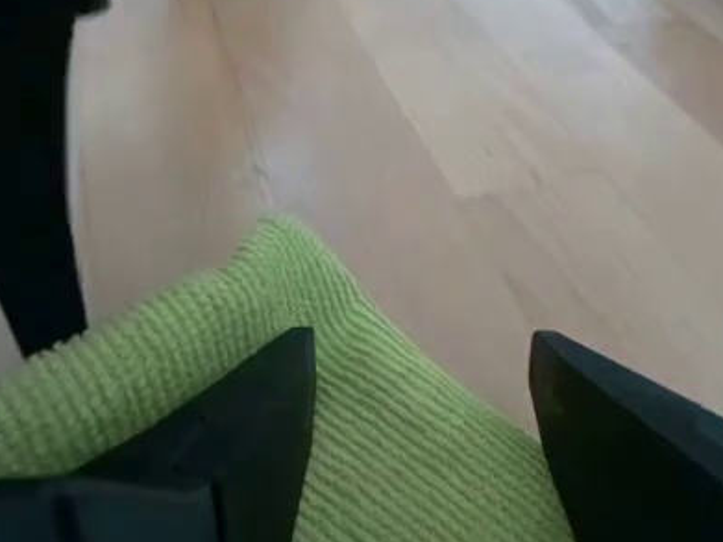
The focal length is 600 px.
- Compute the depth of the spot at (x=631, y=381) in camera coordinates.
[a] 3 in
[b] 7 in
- a
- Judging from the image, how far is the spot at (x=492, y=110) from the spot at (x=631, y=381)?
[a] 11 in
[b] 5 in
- b
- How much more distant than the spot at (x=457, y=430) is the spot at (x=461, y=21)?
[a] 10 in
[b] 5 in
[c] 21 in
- b
